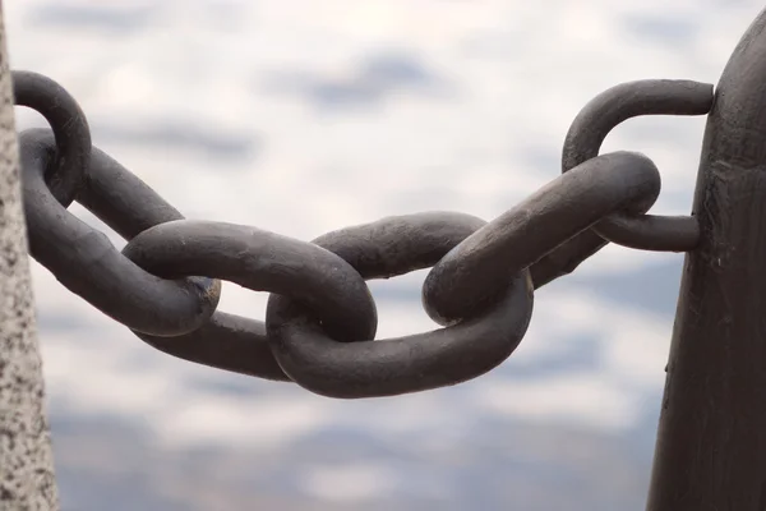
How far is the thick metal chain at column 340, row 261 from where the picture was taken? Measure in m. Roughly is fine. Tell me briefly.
Approximately 1.5 m.
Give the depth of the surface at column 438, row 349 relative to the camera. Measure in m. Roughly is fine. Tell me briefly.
Roughly 1.5 m.
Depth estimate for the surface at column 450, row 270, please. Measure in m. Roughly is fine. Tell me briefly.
Around 1.5 m.
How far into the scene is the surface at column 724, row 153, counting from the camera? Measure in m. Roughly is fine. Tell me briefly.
About 1.5 m from the camera.
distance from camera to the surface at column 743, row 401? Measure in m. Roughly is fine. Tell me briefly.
1.6 m, roughly.
